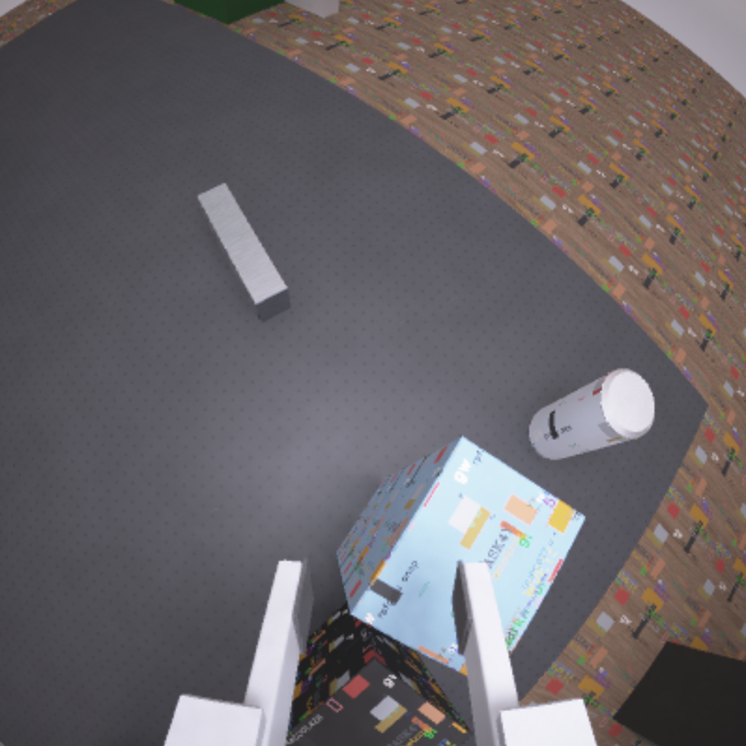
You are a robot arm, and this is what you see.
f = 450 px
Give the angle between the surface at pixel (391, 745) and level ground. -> 0 deg
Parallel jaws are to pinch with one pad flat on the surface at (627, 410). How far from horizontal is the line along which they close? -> 90 deg
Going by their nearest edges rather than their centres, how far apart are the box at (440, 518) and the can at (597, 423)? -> 0.110 m
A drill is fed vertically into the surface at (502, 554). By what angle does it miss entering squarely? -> 0 deg
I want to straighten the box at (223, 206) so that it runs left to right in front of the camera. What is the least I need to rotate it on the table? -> 58 deg
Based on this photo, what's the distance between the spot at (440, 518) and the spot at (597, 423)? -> 0.202 m
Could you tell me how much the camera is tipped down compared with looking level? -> 72 deg
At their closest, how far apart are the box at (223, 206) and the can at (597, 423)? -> 0.257 m
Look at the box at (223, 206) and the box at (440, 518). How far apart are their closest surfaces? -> 0.184 m
